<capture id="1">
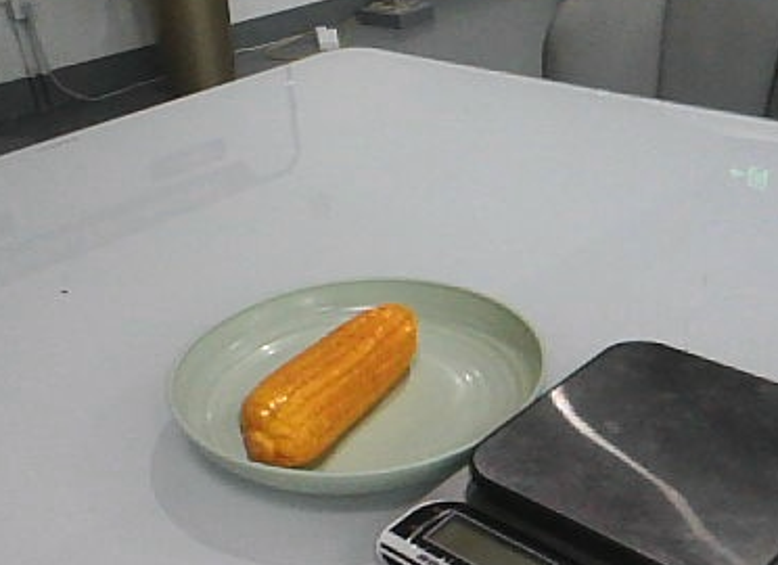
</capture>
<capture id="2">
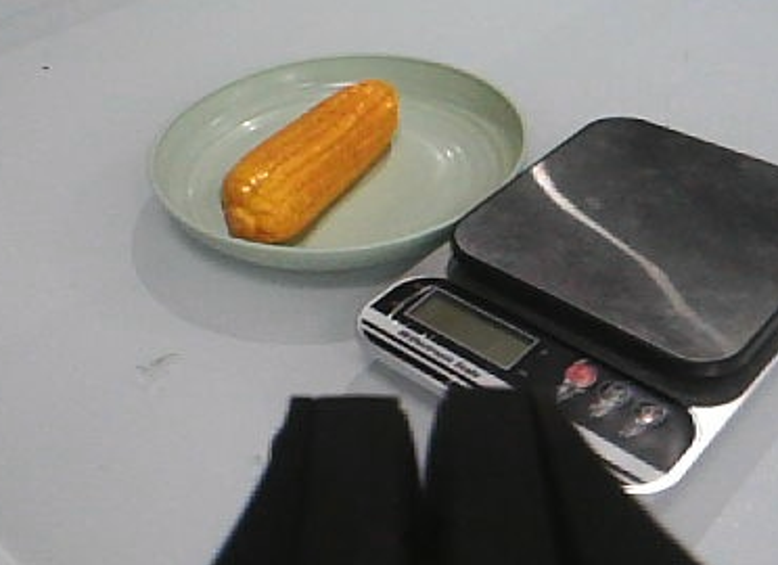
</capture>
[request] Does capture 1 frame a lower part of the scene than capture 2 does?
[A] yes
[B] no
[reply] B
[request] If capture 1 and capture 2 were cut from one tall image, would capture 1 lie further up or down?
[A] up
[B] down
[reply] A
